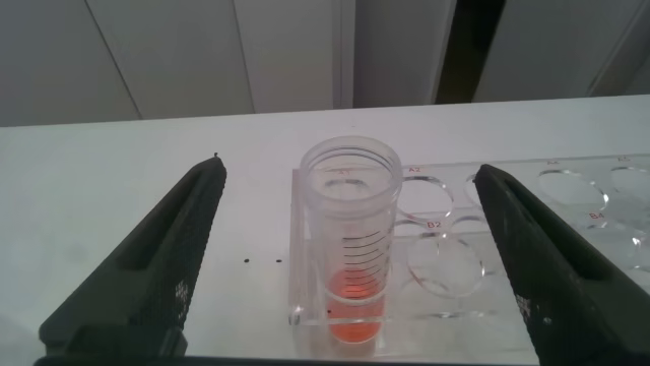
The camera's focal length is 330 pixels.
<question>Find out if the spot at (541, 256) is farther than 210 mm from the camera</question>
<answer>nope</answer>
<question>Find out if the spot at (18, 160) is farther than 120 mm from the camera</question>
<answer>yep</answer>
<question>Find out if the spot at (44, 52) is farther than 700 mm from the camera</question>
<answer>yep</answer>
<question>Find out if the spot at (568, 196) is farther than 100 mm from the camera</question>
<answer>yep</answer>
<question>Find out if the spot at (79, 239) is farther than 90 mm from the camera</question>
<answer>yep</answer>
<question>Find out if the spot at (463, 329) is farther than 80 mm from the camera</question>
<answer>yep</answer>
